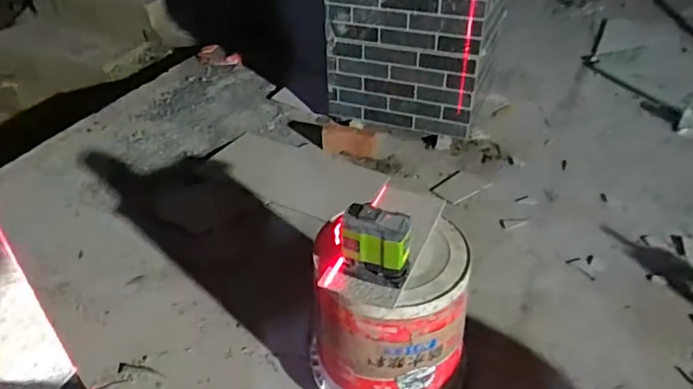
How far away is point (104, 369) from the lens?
44.06 inches

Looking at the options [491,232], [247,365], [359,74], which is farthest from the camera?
[359,74]

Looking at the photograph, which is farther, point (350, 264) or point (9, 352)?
point (350, 264)

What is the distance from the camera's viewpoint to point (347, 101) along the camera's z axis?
1979 mm

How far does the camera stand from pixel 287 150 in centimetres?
177.3

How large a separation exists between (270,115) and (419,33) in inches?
27.06

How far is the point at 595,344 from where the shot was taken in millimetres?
1261

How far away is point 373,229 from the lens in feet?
2.54

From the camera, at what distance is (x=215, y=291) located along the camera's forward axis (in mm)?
1279

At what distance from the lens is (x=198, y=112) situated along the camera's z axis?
2.10 metres

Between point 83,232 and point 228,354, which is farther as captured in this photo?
point 83,232

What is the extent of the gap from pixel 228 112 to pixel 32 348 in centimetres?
183.3

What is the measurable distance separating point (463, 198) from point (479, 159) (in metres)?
0.37

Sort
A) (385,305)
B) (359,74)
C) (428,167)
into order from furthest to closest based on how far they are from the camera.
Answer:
(359,74)
(428,167)
(385,305)

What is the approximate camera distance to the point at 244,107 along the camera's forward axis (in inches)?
83.36

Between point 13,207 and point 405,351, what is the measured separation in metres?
1.39

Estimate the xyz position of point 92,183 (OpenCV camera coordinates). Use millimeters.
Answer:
(-857, -38, 1706)

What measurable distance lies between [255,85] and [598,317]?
1707mm

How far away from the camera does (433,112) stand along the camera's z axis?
72.94 inches

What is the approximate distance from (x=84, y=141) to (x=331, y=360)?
1.48 metres

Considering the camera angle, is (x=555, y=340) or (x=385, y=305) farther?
(x=555, y=340)

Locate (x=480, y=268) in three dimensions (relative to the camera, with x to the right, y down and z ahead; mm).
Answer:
(374, 207, 1413)

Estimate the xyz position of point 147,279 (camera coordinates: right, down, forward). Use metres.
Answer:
(-0.529, 0.226, 1.343)
